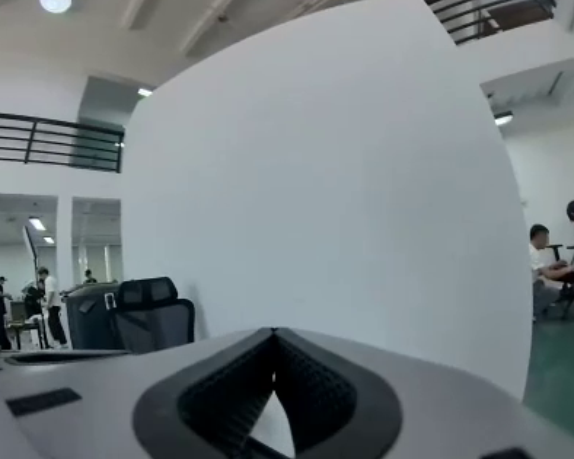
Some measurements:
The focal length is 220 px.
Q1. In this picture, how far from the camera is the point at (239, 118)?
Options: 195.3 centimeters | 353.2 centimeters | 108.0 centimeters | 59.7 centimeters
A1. 108.0 centimeters

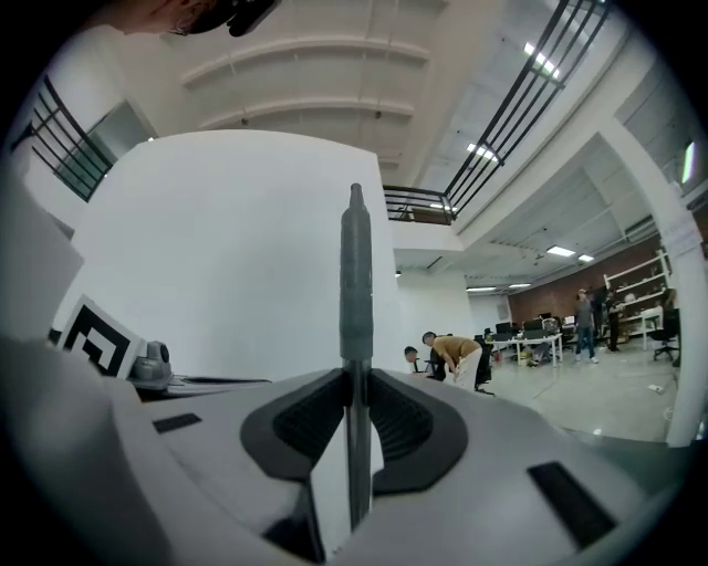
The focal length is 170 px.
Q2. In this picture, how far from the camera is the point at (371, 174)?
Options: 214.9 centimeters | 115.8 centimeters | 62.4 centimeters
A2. 62.4 centimeters

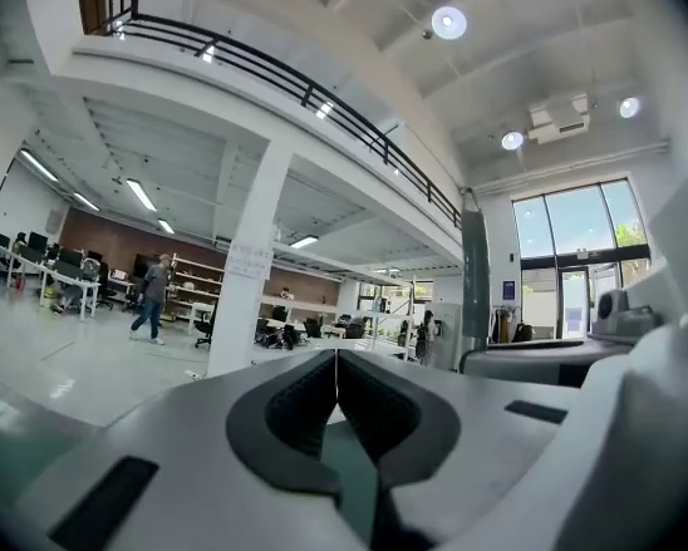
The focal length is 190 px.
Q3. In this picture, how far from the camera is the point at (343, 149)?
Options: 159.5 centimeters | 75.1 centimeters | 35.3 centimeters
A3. 159.5 centimeters

